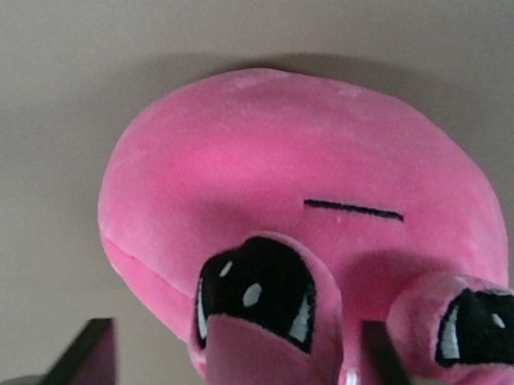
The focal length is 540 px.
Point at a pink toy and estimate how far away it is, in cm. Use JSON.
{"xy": [282, 210], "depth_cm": 18.3}
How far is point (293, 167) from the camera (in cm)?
18.9
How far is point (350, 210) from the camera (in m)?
0.183
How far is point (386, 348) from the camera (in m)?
0.136
